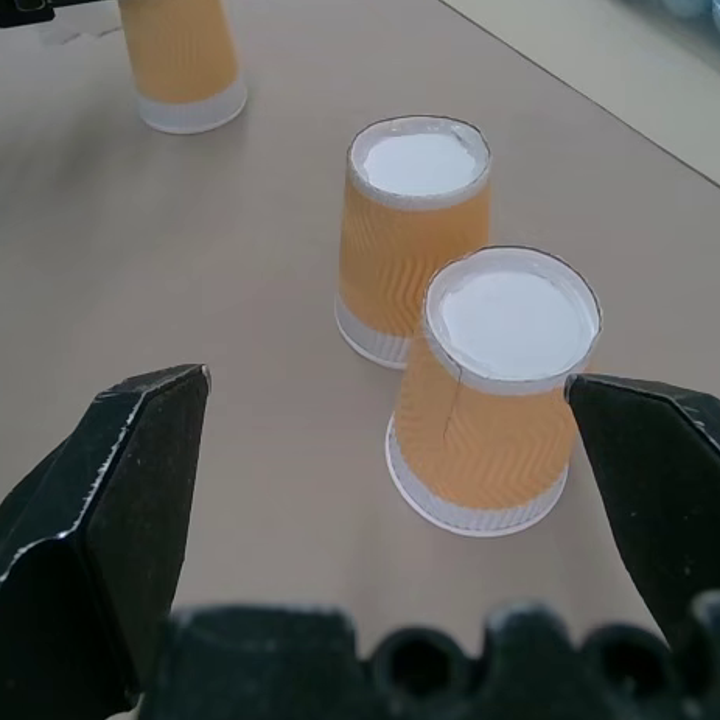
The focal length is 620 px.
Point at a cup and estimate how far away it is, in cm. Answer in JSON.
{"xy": [481, 433], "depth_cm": 18.5}
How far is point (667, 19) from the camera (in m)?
0.46
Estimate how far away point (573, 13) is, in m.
0.47
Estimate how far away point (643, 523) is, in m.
0.08
